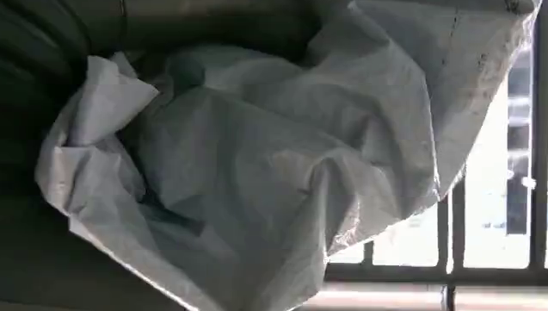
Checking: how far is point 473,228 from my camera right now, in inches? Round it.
Around 97 in.
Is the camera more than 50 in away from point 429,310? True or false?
true
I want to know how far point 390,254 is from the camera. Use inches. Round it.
About 103 in from the camera.
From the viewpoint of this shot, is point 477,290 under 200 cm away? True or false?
false
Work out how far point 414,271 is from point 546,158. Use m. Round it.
Just about 1.19 m.
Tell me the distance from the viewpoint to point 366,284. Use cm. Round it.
About 267 cm.
